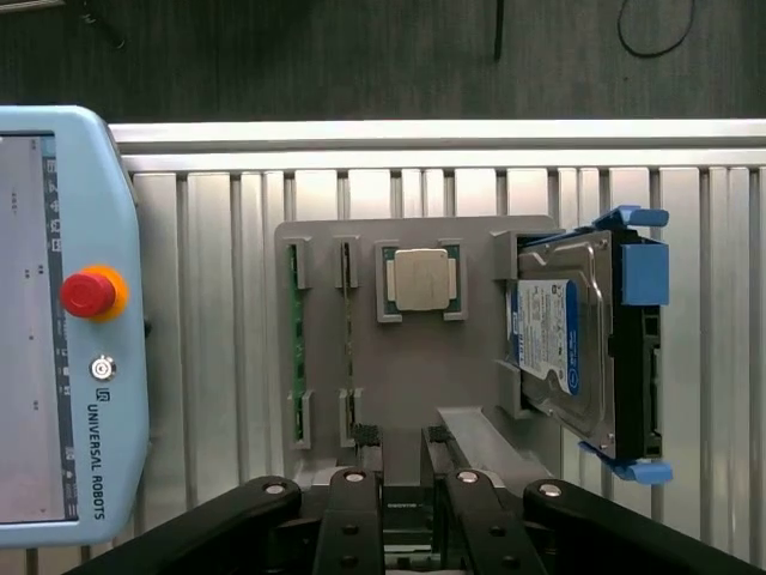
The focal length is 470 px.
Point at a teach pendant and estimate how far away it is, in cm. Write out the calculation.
Position in the image: (59, 322)
Edges: (74, 107), (74, 544)
Span in pixels = 544 - 107 = 437 px
True span ≈ 29.3 cm
Depth = focal length × true span / span in pixels = 470 × 29.3 / 437 = 31.5 cm
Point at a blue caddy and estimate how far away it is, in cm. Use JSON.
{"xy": [645, 276], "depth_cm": 19.8}
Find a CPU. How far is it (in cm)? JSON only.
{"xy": [421, 280], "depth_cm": 33.4}
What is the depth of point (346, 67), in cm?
119.3
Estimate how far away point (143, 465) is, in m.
0.325
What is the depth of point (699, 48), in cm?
124.3
